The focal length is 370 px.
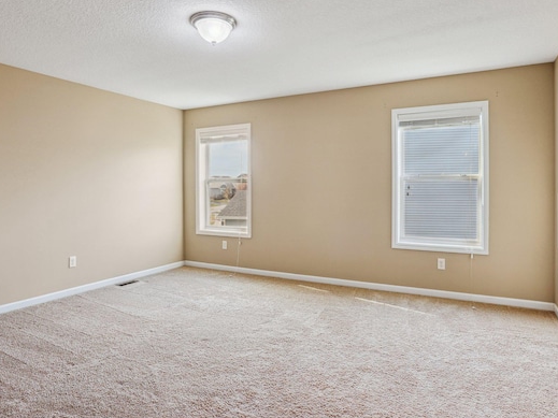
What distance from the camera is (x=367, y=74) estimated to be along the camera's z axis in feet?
13.0

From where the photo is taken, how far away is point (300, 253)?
16.3ft

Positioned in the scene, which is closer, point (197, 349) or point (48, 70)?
point (197, 349)

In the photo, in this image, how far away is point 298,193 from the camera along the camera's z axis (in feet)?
16.2

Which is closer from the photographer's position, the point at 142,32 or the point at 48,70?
the point at 142,32

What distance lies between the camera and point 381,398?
2.16 meters

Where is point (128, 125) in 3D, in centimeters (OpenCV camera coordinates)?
(-202, -113, 502)

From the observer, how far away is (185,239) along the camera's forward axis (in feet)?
19.6

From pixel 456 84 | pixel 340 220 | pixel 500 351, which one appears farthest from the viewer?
pixel 340 220

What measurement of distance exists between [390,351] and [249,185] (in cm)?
318

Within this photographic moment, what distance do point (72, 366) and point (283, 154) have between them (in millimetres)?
3375

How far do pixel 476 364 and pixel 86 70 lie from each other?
449cm

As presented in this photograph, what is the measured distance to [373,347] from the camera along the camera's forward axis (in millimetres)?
2845

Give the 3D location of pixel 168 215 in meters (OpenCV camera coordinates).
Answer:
(-1.69, 0.10, 5.71)

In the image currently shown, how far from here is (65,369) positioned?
2604 millimetres

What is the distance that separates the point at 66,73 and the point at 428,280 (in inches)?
182

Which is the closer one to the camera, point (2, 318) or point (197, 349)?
point (197, 349)

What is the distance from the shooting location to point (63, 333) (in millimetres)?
3244

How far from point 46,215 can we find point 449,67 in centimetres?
461

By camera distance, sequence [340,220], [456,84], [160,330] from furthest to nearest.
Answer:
[340,220]
[456,84]
[160,330]

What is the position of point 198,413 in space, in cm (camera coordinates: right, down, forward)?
(-44, 113, 206)

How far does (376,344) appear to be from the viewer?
9.52 feet

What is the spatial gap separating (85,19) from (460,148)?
3.73 metres
